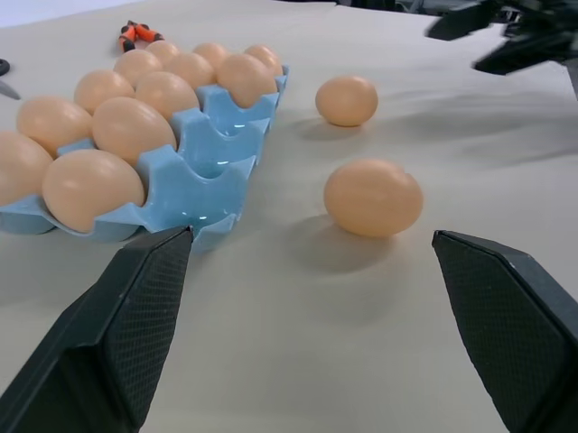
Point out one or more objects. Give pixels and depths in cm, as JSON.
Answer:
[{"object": "loose eggs", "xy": [372, 197], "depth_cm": 17.2}, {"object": "egg carton", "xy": [195, 185], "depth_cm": 18.8}]

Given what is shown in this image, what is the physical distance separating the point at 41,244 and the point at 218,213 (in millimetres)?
104

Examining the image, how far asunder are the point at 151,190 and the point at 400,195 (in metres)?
0.12

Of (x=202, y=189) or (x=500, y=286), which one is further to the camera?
(x=202, y=189)

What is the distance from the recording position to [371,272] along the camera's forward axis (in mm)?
175

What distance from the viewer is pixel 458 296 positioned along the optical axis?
0.09 metres

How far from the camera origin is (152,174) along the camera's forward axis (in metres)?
0.18

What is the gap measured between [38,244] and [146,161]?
80 mm

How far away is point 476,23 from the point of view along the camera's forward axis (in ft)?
1.02

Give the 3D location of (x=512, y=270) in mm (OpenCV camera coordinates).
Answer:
(45, 10, 70)

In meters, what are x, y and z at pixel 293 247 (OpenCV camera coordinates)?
(0.002, 0.016, 0.191)

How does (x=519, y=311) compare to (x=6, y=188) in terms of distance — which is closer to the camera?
(x=519, y=311)

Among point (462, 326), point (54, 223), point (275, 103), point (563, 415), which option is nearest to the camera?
point (563, 415)

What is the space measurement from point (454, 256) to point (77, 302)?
86mm

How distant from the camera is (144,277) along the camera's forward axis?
6.8 centimetres

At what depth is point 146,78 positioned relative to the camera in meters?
0.23

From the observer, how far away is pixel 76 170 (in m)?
0.16

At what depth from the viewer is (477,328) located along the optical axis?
0.08 meters
